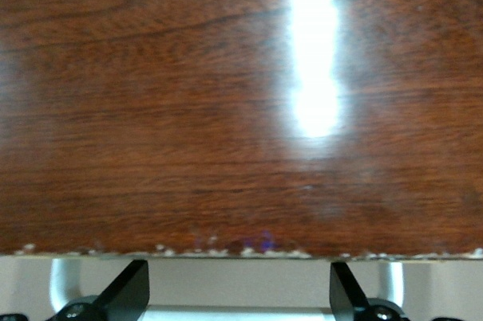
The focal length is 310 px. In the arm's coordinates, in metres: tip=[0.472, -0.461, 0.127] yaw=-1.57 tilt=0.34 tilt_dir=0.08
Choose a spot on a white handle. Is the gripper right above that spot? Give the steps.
White handle: at (239, 317)
Where the gripper would land: (252, 260)
Gap right in the image ≈ 0.003 m
Gap up in the image ≈ -0.016 m
Image right, in the arm's axes = (cos(yaw), sin(yaw)) = (cos(-1.57), sin(-1.57)) = (0.001, -1.000)
Image up, in the arm's axes = (-sin(yaw), cos(yaw)) = (1.000, 0.001)
Move = gap right × image right + gap up × image up = 0.003 × (0.001, -1.000) + (-0.016) × (1.000, 0.001) = (-0.016, -0.003) m
Goal = tip + move = (0.472, -0.461) + (-0.016, -0.003) = (0.456, -0.464) m
Distance to move = √((-0.016)² + (-0.003)²) = 0.016 m
Lined up (within 0.02 m)? 0.016 < 0.02, so yes
